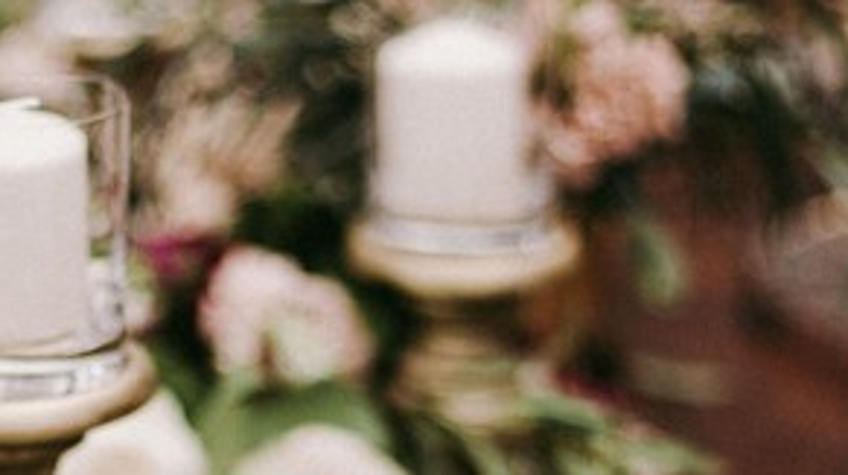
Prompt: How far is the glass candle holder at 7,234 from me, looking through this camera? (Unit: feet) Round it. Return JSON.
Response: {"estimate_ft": 5}

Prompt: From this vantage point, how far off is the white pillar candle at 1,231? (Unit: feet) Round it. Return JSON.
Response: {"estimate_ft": 5}

